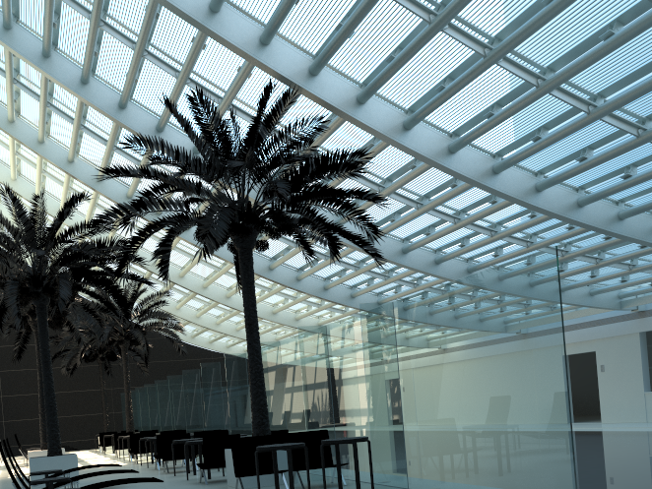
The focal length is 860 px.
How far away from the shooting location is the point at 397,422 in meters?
11.8

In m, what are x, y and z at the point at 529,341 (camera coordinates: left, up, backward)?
(-2.12, -1.01, -8.91)

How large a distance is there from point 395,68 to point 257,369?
540 cm

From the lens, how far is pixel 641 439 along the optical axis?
60.3 feet

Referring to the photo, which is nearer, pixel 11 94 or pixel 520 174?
pixel 520 174

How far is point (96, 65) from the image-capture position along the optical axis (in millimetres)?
20291

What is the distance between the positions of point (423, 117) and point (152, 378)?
31.7m

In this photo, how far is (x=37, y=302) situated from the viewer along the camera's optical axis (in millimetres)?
19214

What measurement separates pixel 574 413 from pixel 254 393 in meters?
23.3

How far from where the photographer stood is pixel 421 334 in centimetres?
1129

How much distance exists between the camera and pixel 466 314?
1016 cm

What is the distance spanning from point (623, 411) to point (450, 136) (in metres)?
12.9

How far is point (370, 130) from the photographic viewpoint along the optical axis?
1587cm

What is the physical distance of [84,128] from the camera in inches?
923

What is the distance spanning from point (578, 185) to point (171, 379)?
15.5 meters

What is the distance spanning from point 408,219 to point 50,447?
952 centimetres

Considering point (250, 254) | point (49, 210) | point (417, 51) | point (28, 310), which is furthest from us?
point (49, 210)

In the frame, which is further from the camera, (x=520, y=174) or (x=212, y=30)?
(x=520, y=174)

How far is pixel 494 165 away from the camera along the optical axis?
16380mm

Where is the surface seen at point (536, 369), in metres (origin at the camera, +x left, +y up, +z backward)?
(-2.17, -1.28, -8.77)

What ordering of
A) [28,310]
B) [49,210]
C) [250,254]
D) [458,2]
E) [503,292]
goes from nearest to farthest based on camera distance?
1. [503,292]
2. [458,2]
3. [250,254]
4. [28,310]
5. [49,210]

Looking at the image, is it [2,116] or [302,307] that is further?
[302,307]

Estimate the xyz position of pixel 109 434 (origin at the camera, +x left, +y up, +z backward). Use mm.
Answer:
(9191, -7990, -35666)
